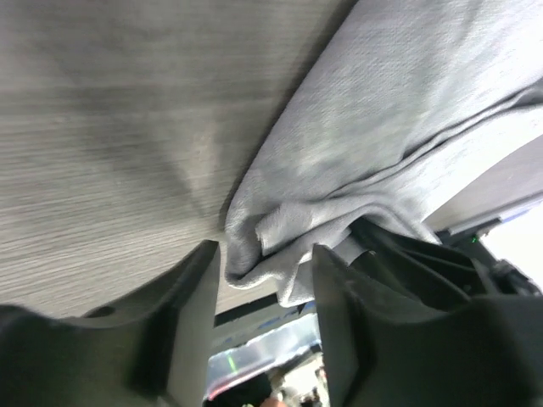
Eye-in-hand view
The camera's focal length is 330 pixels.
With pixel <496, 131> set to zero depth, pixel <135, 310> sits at -6 inches.
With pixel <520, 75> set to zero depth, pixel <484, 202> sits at 10 inches.
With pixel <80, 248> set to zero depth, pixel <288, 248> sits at 2 inches.
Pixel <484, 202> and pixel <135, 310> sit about 19 inches from each other.
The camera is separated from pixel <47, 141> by 4 inches.
